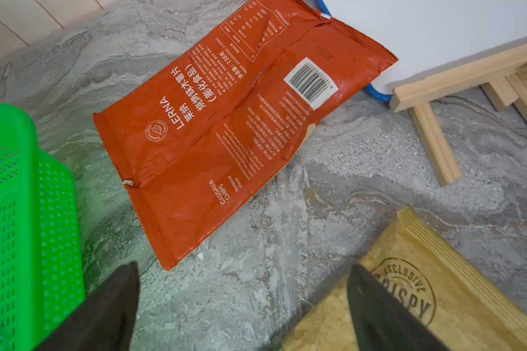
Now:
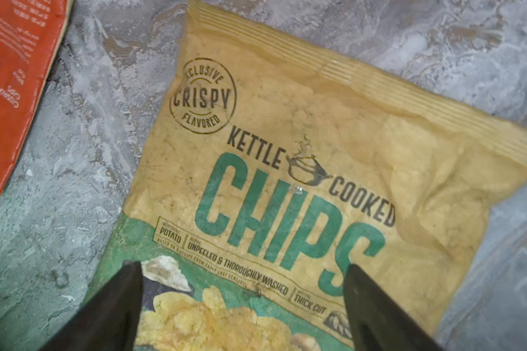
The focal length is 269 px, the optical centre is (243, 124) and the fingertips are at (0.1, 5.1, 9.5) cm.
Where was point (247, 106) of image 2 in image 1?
[443, 328]
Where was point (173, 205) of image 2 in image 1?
out of view
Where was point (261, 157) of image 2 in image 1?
out of view
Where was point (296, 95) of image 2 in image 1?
[496, 347]
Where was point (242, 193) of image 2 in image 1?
out of view
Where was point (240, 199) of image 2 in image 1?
out of view
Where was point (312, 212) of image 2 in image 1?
out of view
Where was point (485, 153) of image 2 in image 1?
out of view
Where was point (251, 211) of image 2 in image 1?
out of view
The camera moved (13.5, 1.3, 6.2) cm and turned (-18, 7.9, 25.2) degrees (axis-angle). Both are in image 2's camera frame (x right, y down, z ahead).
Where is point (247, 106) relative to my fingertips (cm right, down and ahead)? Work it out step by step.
In image 1: (443, 328)
Lens distortion: small
With the camera's turn undone = (443, 328) rotated by (18, -7.9, -25.2) degrees = (410, 136)
Shift in x = 410 - 247 = 163 px
Pixels from centre = 410 - 243 = 167 px
Depth = (focal length * move right - pixels from centre * move ahead) / shift = (269 * 13.5 - 167 * 6.2) / 163 = (3631.5 - 1035.4) / 163 = 2596.1 / 163 = 15.9 cm
Right of the camera = (x - centre x) * depth / focal length = (247 - 243) * 15.9 / 269 = 0.2 cm
Down from the camera = (y - centre y) * depth / focal length = (106 - 124) * 15.9 / 269 = -1.1 cm
From the fingertips = (right, down, depth) - fingertips = (0.2, -1.1, 15.9) - (0.1, 5.1, 9.5) = (0.1, -6.2, 6.4) cm
If I closed now, would that point be between the fingertips? no
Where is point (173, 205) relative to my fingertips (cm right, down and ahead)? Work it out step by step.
In image 1: out of view, so can't triangulate
Depth ~ 18.2 cm
Right of the camera ~ -4.7 cm
Down from the camera ~ 5.1 cm
From the fingertips = (right, down, depth) - fingertips = (-4.7, 5.1, 18.2) - (0.1, 5.1, 9.5) = (-4.8, 0.0, 8.7) cm
If I closed now, would that point be between the fingertips? no
